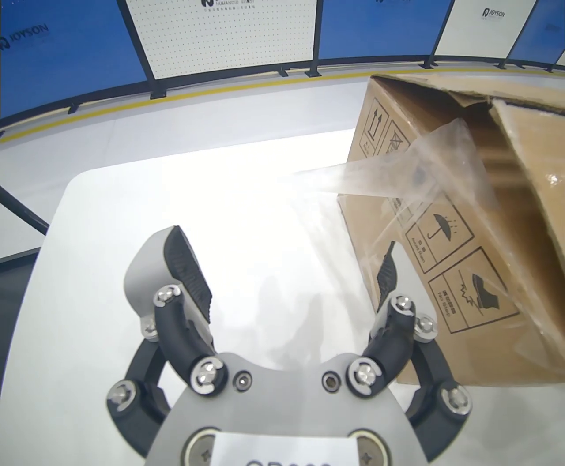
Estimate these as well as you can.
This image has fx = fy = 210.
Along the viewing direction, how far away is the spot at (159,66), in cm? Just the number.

166.0

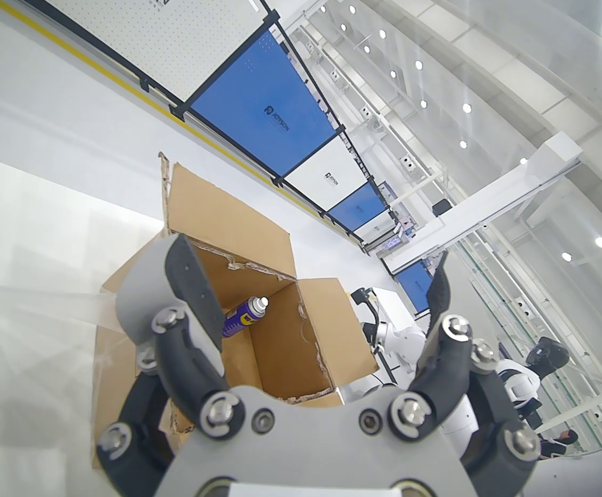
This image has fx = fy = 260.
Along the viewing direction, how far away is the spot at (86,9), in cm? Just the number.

147.5

